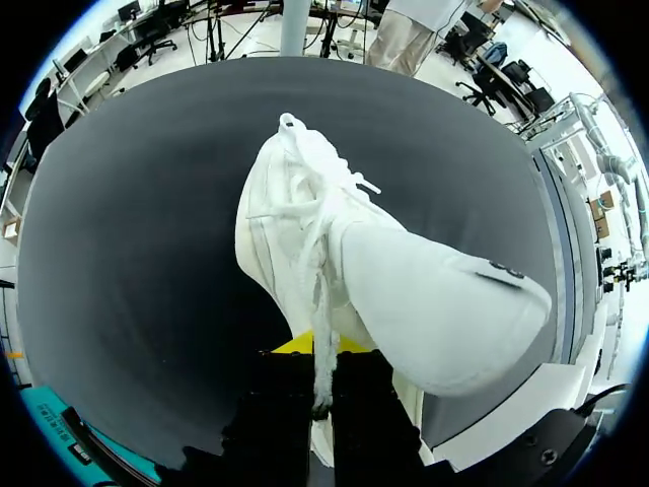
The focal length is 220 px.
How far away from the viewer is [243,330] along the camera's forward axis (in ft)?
0.592

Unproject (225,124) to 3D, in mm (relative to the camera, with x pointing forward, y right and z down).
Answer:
(226, -127, -163)

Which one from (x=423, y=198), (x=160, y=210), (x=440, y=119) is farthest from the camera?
(x=440, y=119)

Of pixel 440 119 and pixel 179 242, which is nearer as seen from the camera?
pixel 179 242

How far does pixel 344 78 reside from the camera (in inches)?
11.14

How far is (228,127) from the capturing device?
8.86 inches

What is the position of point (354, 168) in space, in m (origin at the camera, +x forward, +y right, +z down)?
(0.238, 0.037, -0.094)

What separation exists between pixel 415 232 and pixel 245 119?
0.847ft

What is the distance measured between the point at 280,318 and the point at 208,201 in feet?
0.465

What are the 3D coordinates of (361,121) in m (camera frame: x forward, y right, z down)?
(0.260, 0.055, -0.180)

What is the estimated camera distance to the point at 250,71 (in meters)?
0.257

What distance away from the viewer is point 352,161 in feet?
0.787

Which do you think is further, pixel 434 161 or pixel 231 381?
pixel 434 161

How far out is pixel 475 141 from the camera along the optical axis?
31.4cm

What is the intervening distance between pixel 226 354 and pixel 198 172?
198 millimetres

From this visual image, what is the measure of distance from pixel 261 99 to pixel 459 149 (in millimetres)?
336

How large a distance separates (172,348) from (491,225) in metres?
0.460

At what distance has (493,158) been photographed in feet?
1.041

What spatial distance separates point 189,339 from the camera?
6.60 inches

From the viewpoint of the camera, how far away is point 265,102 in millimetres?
243

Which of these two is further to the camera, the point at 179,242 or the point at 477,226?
the point at 477,226

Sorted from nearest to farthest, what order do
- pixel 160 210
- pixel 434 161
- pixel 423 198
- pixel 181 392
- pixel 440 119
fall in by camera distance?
1. pixel 181 392
2. pixel 160 210
3. pixel 423 198
4. pixel 434 161
5. pixel 440 119

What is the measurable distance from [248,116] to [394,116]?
219mm
